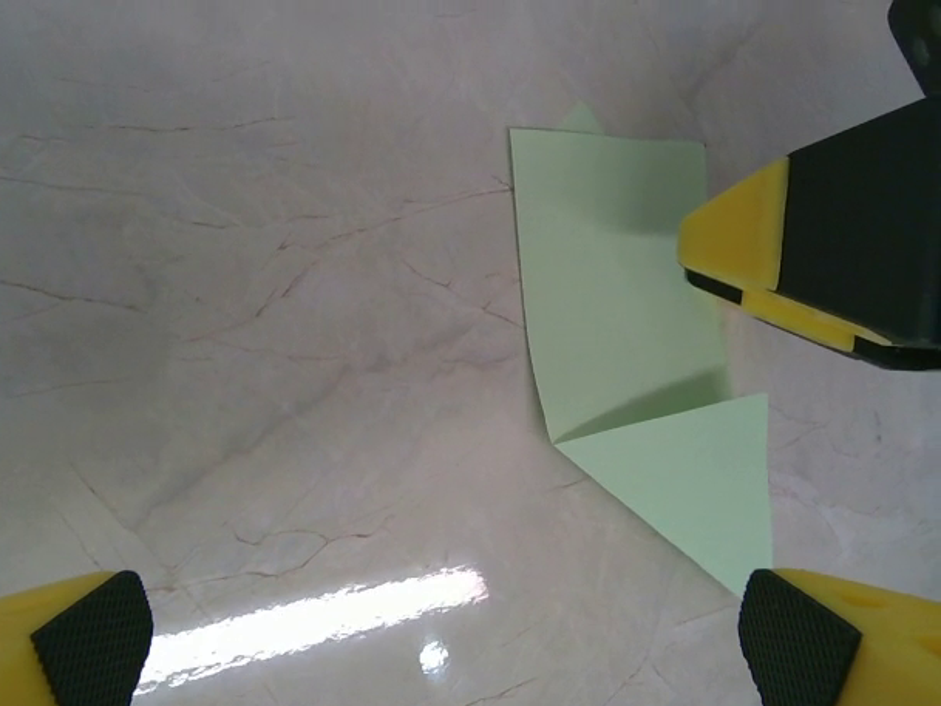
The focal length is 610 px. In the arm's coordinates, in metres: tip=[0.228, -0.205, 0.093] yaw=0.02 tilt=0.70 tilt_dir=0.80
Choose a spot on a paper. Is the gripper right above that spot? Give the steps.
Paper: at (618, 325)
Where the gripper would land: (290, 511)
Offset right in the picture ≈ 0.116 m
Offset up in the picture ≈ 0.053 m
Picture right, in the arm's axes = (cos(yaw), sin(yaw)) = (cos(0.02), sin(0.02)) = (1.000, 0.020)
Picture up, in the arm's axes = (-sin(yaw), cos(yaw)) = (-0.020, 1.000)
Move = offset right * picture right + offset up * picture up = 0.116 * (1.000, 0.020) + 0.053 * (-0.020, 1.000) = (0.115, 0.055) m
Target = tip + move = (0.228, -0.205) + (0.115, 0.055) = (0.343, -0.150) m
Distance to move = sqrt(0.115^2 + 0.055^2) = 0.127 m
Lined up (within 0.02 m)? 0.127 >= 0.02, so no
